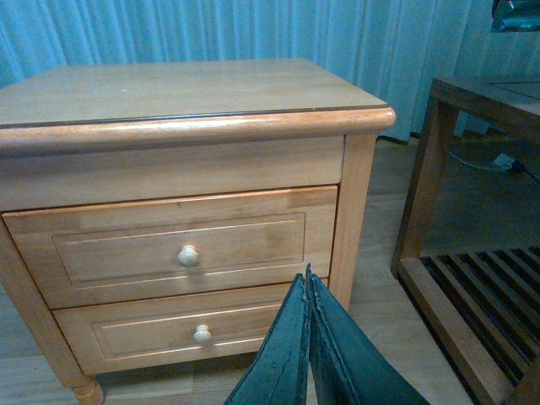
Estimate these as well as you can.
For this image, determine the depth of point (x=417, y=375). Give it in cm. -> roughly 62.8 centimeters
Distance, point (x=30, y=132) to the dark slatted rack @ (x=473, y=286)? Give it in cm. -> roughly 87.8 centimeters
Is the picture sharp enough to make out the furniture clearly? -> Yes, the furniture is reasonably sharp and easy to make out.
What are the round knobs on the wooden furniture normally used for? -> They are gripped to pull the drawers open.
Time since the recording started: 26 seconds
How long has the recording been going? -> The recording has been going for 26 seconds.
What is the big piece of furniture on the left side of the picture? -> A wooden cabinet with drawers
